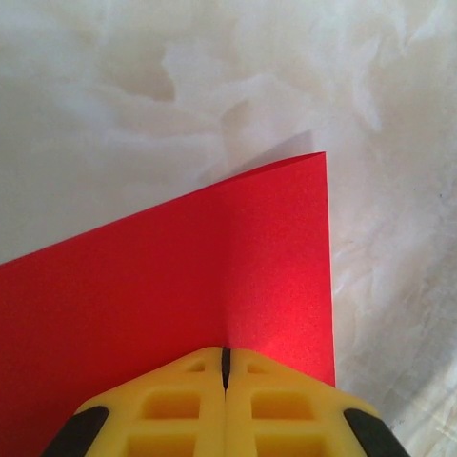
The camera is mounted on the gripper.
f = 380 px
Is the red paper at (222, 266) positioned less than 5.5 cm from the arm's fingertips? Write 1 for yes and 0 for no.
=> 1
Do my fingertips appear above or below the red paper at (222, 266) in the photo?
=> below
